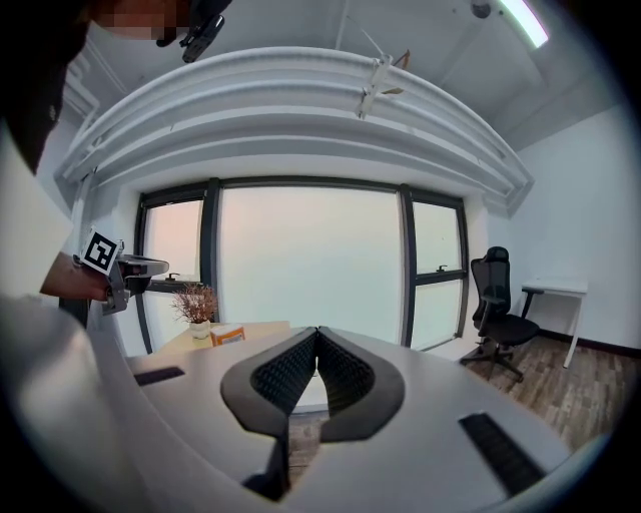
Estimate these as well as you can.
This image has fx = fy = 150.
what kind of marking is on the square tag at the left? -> It has a black and white blocky marker pattern.
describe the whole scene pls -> The camera looks past a pair of dark textured gripper fingers toward a wide dark-framed window with frosted-looking panes. A dried reddish plant in a white pot sits on a light surface on the left, near a hand holding a device, and a black office chair stands by a white table on the right. Thick white pipes run across the wall above the window.
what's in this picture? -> A wide fisheye view from a gripper camera shows dark gripper fingers in front of a window in a white room, with a chair and a small table off to the right.
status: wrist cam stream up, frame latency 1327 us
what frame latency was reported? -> The reported frame latency is 1327 us.
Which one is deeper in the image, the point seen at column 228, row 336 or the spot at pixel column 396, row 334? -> spot at pixel column 396, row 334
